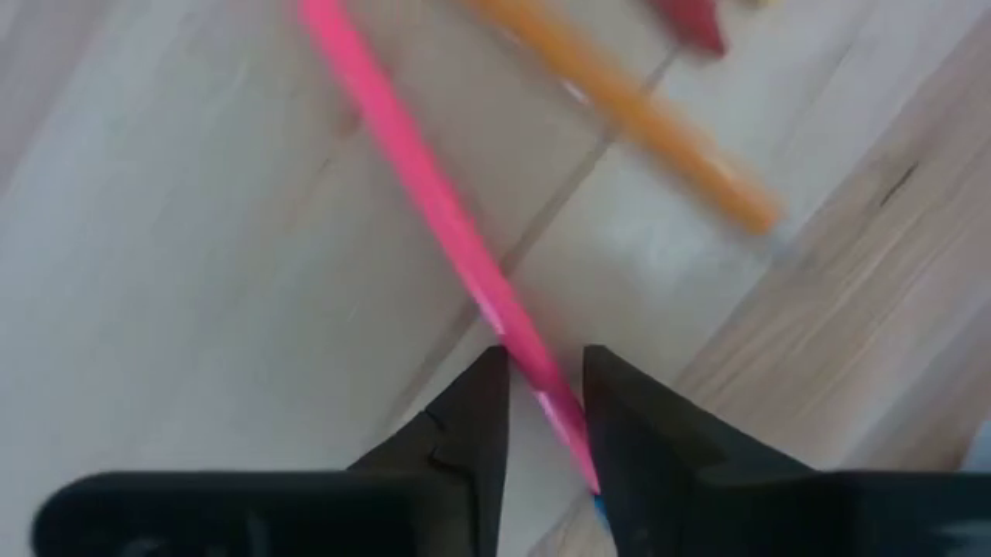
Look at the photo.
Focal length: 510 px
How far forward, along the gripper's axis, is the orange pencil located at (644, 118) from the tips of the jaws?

roughly 1.0 cm

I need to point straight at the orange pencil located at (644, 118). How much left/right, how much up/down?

right 1.9 cm, up 5.1 cm

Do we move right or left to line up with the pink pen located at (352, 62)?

left

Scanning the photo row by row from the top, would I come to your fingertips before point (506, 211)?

no

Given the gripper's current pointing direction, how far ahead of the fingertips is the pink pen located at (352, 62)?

roughly 1.1 cm

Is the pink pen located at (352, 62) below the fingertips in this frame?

no

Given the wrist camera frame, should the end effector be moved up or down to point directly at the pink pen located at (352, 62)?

up

